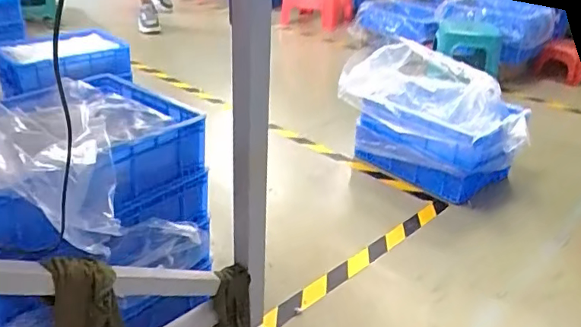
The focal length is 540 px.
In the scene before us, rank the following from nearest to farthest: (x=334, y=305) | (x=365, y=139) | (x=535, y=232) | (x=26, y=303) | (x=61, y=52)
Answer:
(x=26, y=303) → (x=334, y=305) → (x=535, y=232) → (x=365, y=139) → (x=61, y=52)

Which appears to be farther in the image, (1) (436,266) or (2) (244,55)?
(1) (436,266)

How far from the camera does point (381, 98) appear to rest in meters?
1.51

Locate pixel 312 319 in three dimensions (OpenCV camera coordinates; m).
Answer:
(0.044, 0.305, 1.049)

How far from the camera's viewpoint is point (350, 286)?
1.13 meters

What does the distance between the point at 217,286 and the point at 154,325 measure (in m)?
0.13

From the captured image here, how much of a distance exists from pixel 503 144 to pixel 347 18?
1.63m

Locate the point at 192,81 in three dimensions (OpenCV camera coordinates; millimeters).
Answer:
(-384, -321, 2103)

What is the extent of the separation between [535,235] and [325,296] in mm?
591

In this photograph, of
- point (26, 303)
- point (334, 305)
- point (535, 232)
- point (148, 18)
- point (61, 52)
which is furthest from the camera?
point (148, 18)

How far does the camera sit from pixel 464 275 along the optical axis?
1.17 meters

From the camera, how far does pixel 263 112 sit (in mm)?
826

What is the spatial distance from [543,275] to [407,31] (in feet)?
4.78

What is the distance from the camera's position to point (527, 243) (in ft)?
4.29

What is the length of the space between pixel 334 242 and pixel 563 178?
657 mm

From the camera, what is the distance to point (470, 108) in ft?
4.57

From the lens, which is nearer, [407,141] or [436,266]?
[436,266]

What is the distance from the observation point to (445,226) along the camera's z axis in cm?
135.6

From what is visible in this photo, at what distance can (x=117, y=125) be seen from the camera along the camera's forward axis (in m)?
0.89

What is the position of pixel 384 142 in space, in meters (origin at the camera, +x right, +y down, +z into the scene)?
(0.263, -0.059, 1.499)

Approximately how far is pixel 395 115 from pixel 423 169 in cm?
20.7

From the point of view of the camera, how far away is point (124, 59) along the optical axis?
1.59 metres
